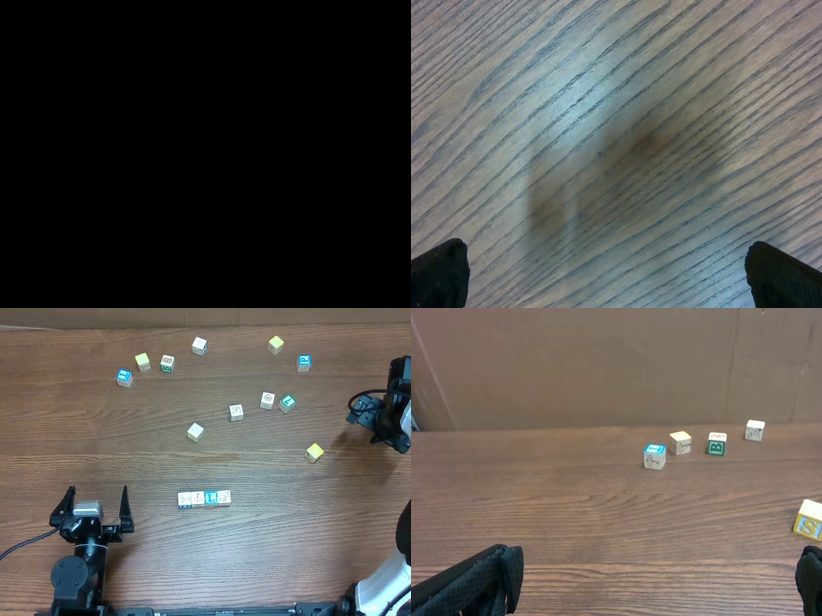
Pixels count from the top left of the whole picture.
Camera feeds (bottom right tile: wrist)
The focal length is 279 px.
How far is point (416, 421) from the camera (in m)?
0.71
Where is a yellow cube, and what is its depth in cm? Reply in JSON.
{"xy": [812, 520], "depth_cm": 31.0}
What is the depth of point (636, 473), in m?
0.45
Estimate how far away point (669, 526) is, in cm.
34.5
